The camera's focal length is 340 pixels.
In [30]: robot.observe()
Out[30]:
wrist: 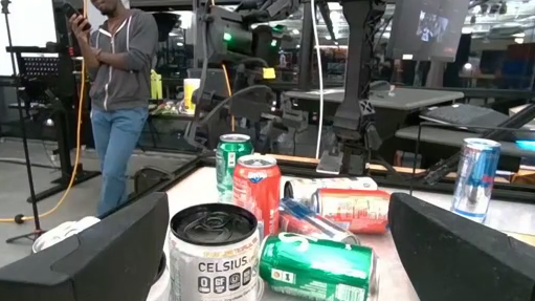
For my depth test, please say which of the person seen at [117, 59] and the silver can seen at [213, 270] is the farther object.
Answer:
the person
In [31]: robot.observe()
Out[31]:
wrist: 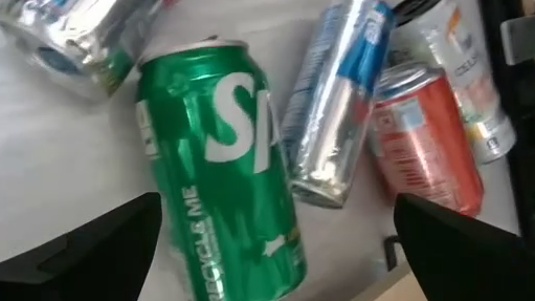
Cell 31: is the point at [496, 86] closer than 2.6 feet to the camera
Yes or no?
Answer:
yes
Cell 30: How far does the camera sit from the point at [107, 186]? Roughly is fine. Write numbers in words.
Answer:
six feet
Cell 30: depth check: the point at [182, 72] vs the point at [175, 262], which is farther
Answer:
the point at [182, 72]
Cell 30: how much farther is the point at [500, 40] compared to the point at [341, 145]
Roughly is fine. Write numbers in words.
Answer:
eight feet
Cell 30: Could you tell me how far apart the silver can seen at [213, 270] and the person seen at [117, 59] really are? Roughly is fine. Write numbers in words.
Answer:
six feet
